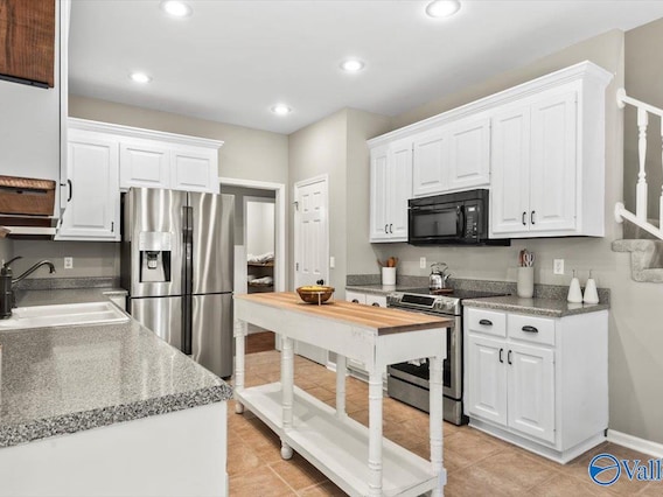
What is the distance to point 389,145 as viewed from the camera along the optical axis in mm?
4310

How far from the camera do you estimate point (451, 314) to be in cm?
312

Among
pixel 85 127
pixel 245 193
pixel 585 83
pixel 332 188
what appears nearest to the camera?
pixel 585 83

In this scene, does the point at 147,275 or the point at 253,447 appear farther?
the point at 147,275

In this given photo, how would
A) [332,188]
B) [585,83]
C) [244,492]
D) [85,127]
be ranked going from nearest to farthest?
[244,492]
[585,83]
[85,127]
[332,188]

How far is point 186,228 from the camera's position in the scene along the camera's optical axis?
3978 millimetres

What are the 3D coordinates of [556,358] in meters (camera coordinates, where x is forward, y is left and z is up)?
(2.54, -1.34, -0.66)

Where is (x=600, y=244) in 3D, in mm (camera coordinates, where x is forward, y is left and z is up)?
(2916, -1837, 28)

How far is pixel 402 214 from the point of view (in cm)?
416

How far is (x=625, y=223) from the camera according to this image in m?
2.93

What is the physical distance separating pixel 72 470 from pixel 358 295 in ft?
11.0

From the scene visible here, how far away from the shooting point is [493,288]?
3.60 meters

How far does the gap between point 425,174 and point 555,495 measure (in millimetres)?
2587

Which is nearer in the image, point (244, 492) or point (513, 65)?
point (244, 492)

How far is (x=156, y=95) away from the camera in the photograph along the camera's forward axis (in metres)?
4.14

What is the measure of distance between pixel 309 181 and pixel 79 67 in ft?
7.97

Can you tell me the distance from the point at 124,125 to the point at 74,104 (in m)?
0.45

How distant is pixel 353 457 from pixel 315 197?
10.3 ft

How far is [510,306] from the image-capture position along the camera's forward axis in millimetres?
2782

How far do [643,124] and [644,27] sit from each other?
0.73m

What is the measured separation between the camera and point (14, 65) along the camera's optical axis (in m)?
0.97

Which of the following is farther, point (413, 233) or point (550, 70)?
point (413, 233)

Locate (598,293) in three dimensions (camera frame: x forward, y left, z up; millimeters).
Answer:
(2904, -1814, -305)
